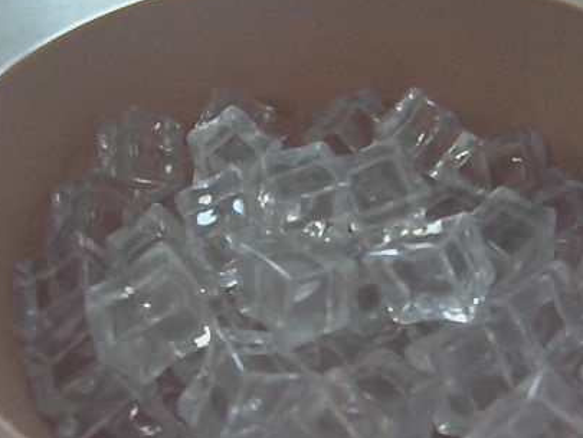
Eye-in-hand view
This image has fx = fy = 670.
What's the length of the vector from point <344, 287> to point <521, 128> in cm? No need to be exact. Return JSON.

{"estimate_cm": 9}

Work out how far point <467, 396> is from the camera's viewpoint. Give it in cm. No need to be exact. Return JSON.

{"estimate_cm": 15}

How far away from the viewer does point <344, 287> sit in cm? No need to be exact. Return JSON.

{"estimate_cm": 17}

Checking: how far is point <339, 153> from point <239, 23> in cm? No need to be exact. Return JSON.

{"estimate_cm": 6}

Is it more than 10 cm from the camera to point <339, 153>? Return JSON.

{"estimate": true}

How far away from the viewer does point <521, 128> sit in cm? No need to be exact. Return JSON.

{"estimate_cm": 22}

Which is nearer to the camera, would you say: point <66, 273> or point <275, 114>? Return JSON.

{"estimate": "point <66, 273>"}

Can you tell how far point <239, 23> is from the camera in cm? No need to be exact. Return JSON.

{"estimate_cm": 23}

